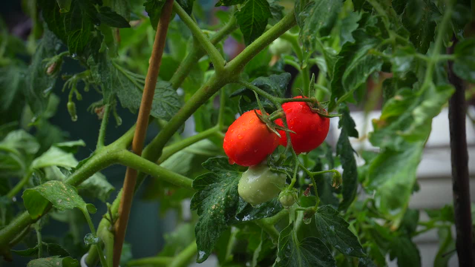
the cluster of tomato at pixel (x=264, y=143) real width: 8.9 centimeters
the ripe red tomato with water droplets at pixel (x=303, y=127) span across: 4.5 centimeters
the unripe green tomato at pixel (x=259, y=184) real width: 4.2 centimeters
